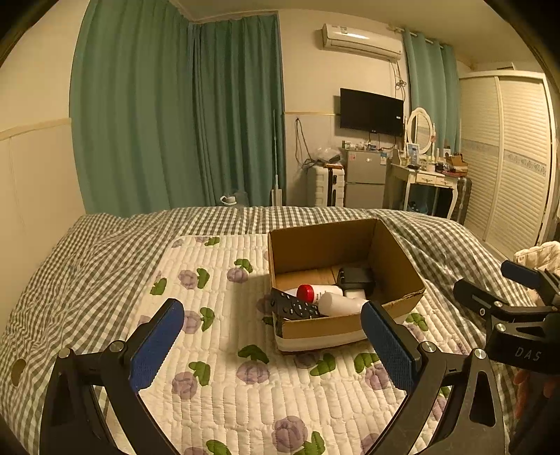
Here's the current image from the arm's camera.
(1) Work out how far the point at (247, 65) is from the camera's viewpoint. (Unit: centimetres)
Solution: The estimated depth of the point at (247, 65) from the camera is 166.2 centimetres.
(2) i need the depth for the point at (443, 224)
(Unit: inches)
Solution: From the viewpoint of this photo, the point at (443, 224) is 16.3 inches away.
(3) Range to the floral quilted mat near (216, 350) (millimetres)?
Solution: The camera sees the floral quilted mat near (216, 350) at a depth of 285 millimetres.
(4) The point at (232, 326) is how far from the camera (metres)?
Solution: From where the picture was taken, the point at (232, 326) is about 0.326 metres away.
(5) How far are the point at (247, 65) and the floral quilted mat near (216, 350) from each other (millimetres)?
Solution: The distance of the point at (247, 65) from the floral quilted mat near (216, 350) is about 2390 millimetres.
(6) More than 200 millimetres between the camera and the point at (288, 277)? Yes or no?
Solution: Yes.
